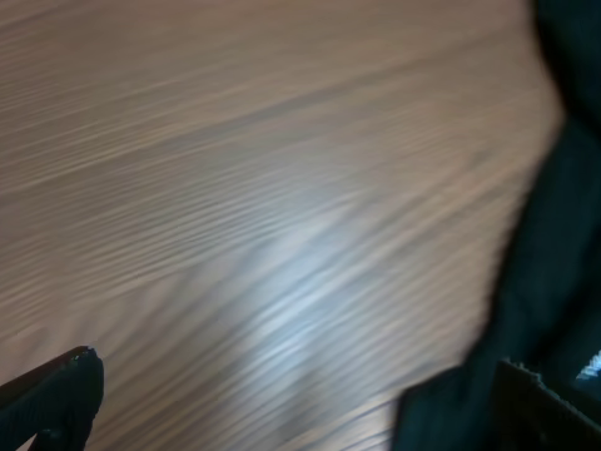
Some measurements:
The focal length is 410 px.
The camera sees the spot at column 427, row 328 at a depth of 26.8cm.
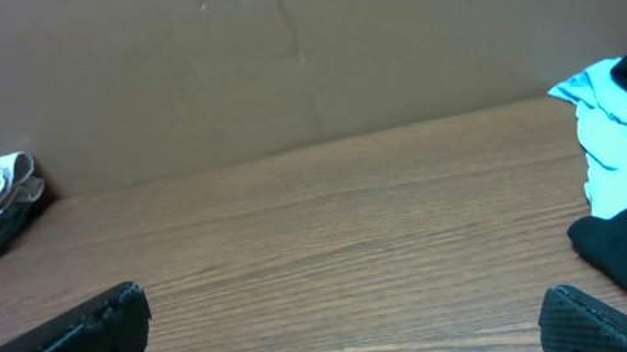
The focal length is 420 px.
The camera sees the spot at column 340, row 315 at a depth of 34.3cm.
